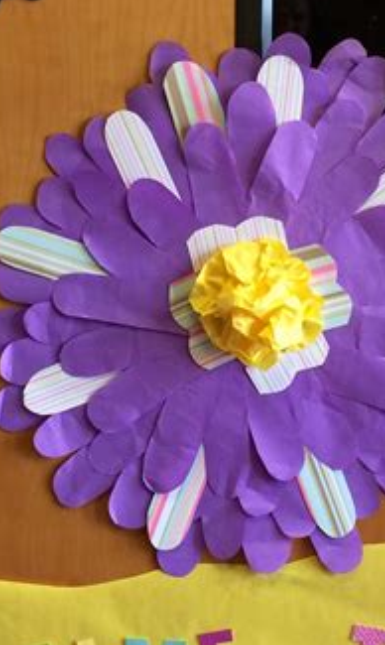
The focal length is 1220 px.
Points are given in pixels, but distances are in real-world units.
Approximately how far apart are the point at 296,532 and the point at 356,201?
322mm

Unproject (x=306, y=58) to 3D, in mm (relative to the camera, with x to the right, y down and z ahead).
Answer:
(106, -248, 1127)

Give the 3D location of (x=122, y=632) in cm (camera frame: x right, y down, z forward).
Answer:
(-7, 30, 124)

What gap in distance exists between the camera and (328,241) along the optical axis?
1140mm

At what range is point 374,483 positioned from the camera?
1189 mm

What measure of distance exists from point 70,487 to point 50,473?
0.03 meters

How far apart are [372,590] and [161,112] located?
50 cm

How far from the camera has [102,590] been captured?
1.23m

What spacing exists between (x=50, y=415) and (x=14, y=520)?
115 millimetres

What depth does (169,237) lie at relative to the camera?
3.78ft

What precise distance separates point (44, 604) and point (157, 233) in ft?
1.25

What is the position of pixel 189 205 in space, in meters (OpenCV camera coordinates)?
(0.00, -0.11, 1.15)

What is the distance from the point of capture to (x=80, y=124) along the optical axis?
3.82 feet

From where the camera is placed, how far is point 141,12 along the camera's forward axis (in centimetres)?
114

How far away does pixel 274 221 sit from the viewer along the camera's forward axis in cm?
114

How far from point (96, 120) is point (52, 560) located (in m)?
0.43

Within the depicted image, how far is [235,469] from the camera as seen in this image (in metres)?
1.18

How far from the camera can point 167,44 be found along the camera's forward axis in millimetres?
1136
